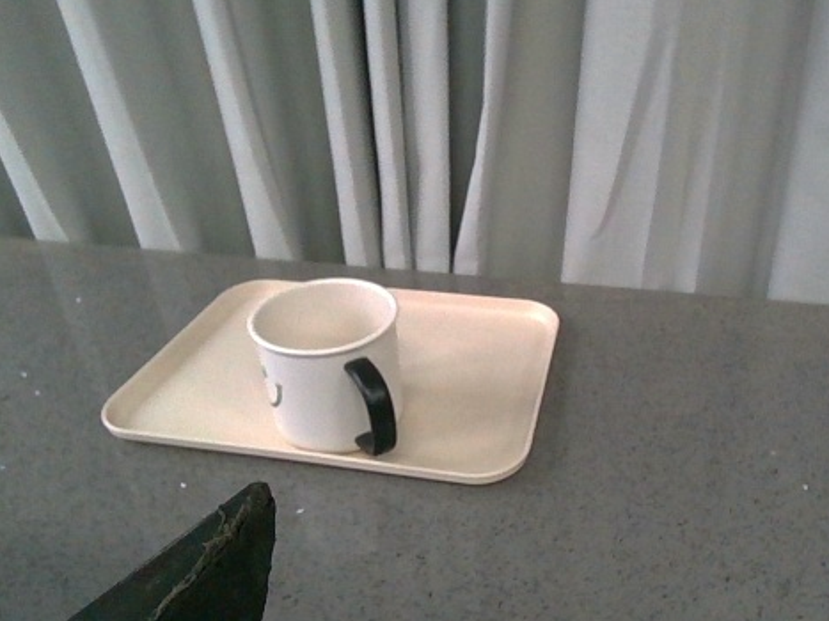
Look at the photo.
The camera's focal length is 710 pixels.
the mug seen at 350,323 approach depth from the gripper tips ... 36.9 centimetres
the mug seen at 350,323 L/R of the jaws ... Left
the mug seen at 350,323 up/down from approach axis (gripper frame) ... 16.7 centimetres down
